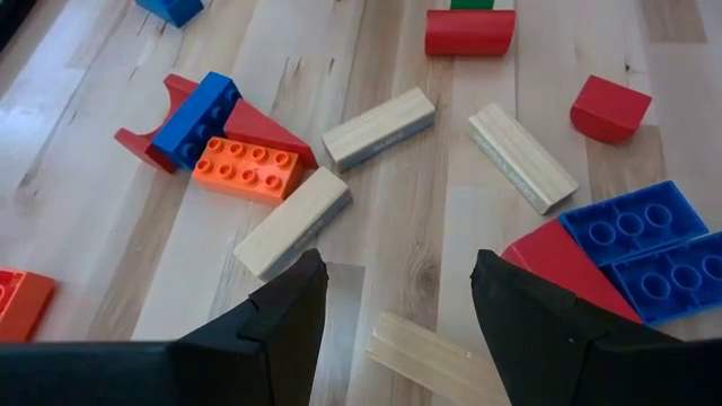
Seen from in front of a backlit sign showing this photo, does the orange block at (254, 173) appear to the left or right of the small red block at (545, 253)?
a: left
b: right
a
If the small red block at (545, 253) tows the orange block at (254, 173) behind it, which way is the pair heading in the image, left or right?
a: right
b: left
a
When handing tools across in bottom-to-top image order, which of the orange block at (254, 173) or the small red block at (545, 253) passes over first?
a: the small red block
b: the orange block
a
